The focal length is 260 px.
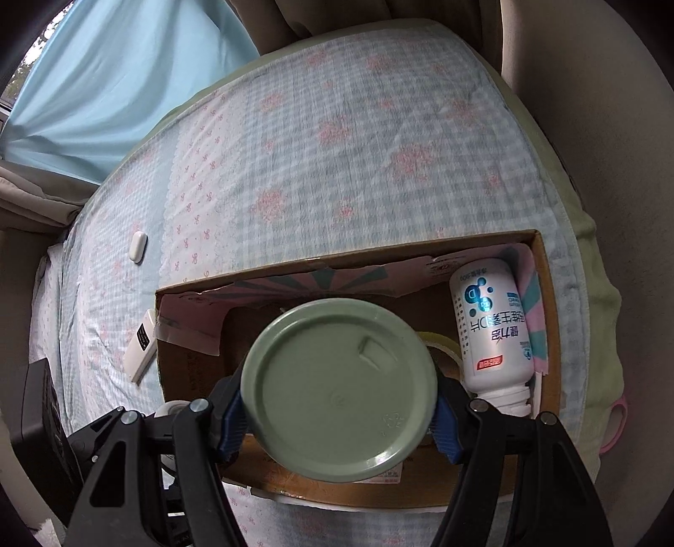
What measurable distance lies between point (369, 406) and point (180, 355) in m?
0.222

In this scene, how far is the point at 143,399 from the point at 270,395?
45.3 centimetres

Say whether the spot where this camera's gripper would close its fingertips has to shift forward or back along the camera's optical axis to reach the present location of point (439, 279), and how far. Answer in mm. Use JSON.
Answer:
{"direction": "forward", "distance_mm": 66}

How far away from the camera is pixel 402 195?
24.3 centimetres

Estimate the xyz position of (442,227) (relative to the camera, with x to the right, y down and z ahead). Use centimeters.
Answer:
(9.9, -5.7, 22.7)

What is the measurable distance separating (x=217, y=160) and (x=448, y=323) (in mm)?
390

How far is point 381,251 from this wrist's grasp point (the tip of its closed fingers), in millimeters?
63

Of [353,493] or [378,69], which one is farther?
[378,69]

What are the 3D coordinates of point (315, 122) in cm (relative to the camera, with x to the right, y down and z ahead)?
(-2.9, -21.7, 29.0)

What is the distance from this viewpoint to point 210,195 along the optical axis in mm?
332

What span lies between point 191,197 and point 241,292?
0.254 meters

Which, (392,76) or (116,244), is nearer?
(392,76)

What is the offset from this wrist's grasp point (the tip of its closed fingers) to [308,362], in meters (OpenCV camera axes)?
(-0.011, -0.012, -0.046)

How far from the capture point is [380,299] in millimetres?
229

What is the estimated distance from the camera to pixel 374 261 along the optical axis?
0.148m

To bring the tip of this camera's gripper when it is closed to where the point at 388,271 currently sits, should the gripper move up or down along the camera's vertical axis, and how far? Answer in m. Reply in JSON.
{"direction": "up", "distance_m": 0.047}

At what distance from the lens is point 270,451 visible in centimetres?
7.6

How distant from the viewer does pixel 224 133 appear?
350mm

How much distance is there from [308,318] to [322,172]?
9.27 inches

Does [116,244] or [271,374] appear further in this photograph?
[116,244]

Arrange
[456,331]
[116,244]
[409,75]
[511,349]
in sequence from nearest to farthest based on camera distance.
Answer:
[511,349], [456,331], [409,75], [116,244]

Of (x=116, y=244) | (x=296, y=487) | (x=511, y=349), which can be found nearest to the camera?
(x=511, y=349)

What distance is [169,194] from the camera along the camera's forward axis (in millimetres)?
377

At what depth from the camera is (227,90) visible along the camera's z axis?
0.361 m

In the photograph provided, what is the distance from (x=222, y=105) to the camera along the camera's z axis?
366 millimetres

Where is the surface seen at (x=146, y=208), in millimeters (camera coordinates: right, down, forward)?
(-386, -160, 400)
